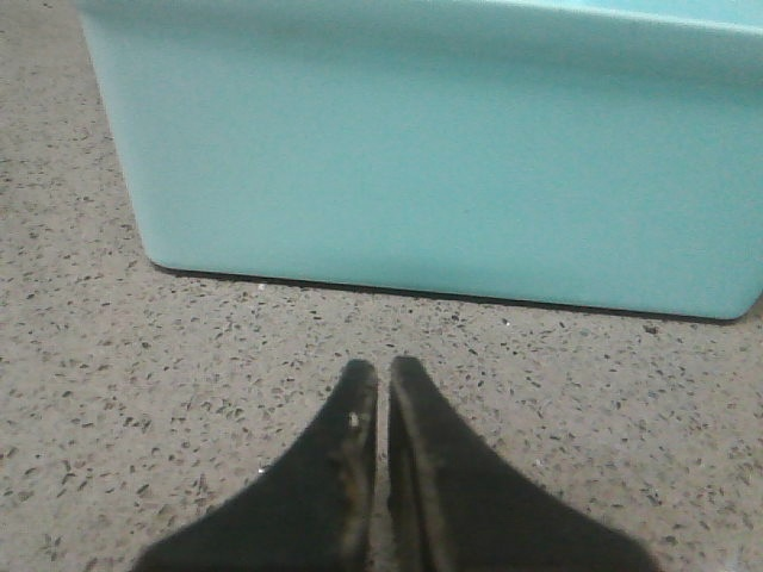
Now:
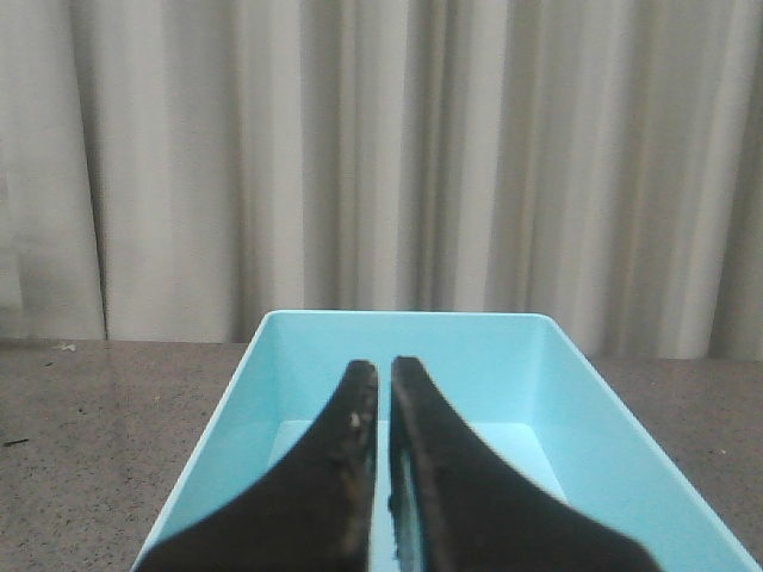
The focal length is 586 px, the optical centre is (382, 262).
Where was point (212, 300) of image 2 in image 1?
out of view
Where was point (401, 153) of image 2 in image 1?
out of view
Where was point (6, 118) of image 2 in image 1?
out of view
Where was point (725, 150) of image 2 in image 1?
out of view
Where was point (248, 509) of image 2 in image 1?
on the gripper
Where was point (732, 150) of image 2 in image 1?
out of view
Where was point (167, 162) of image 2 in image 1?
out of view
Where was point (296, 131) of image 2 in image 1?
out of view
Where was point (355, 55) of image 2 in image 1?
out of view
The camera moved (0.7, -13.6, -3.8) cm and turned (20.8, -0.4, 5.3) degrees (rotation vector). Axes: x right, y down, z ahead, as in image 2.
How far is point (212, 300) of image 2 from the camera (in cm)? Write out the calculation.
Match in image 1: out of view, so can't triangulate
Estimated depth ≈ 67.9 cm
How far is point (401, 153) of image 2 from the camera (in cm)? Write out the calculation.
Match in image 1: out of view, so can't triangulate
Estimated depth ≈ 63.5 cm
